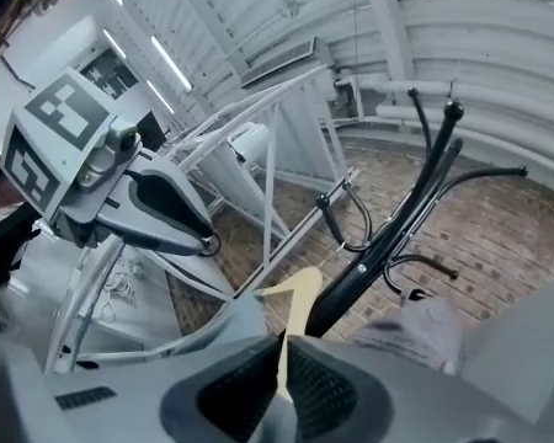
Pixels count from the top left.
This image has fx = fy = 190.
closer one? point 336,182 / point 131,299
point 131,299

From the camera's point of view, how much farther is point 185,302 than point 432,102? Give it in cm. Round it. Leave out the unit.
35

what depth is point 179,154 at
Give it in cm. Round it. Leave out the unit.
128

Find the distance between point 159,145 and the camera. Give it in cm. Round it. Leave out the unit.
308

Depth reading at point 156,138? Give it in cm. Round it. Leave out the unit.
288

